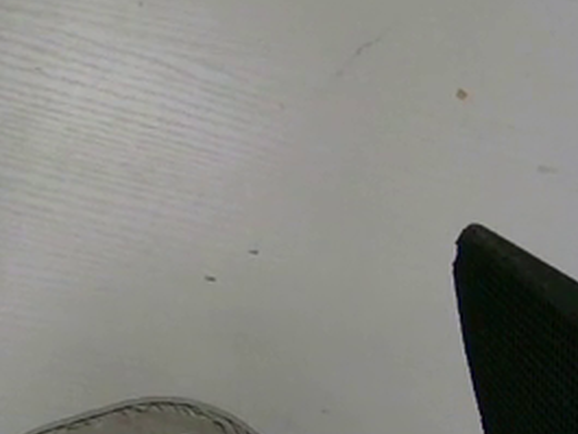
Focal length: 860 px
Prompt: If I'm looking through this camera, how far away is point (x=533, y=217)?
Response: The distance from the camera to point (x=533, y=217) is 39.9 centimeters.

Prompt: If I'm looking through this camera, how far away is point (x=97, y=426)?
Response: The distance from the camera to point (x=97, y=426) is 35.2 centimeters.

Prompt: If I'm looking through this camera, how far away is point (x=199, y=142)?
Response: The distance from the camera to point (x=199, y=142) is 37.7 centimeters.

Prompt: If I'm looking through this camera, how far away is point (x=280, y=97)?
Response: The distance from the camera to point (x=280, y=97) is 38.6 centimeters.

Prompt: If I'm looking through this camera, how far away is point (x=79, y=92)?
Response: The distance from the camera to point (x=79, y=92) is 37.1 centimeters.

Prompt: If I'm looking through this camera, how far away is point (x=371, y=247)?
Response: The distance from the camera to point (x=371, y=247) is 38.5 centimeters.

